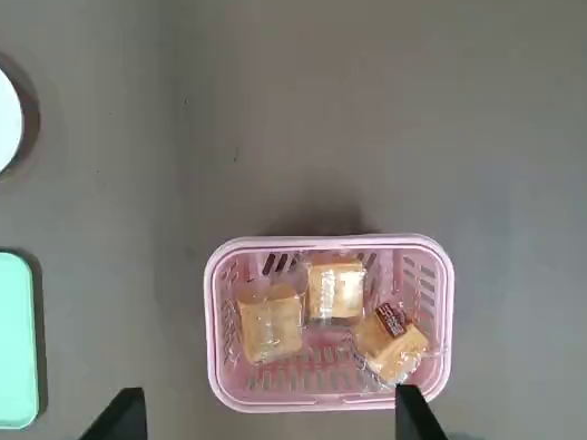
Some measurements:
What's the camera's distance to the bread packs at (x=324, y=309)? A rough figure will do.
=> 21 in
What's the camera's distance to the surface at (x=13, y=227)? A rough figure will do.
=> 24 in
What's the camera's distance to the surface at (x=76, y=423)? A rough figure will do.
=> 25 in
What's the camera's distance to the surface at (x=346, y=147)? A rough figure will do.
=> 23 in
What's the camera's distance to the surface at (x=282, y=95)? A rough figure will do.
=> 23 in
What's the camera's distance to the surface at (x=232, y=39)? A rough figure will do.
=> 23 in
